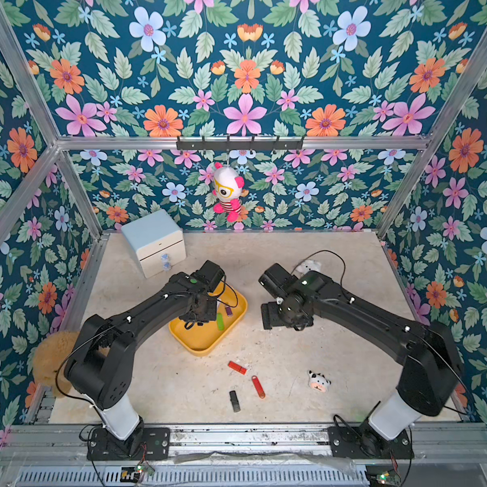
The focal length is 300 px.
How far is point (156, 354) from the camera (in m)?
0.902
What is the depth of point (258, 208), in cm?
118.5
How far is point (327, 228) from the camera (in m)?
1.269
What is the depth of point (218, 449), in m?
0.748
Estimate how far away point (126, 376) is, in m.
0.488
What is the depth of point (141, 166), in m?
1.036
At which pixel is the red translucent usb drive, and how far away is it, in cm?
(259, 387), 84.4 cm
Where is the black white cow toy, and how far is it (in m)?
(318, 381), 0.829 m
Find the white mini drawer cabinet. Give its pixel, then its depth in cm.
(152, 235), 100.2 cm
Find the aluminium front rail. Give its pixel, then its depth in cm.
(248, 455), 73.6 cm
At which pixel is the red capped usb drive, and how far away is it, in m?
(243, 371), 0.872 m
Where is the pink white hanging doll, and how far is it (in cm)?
(229, 190), 99.0 cm
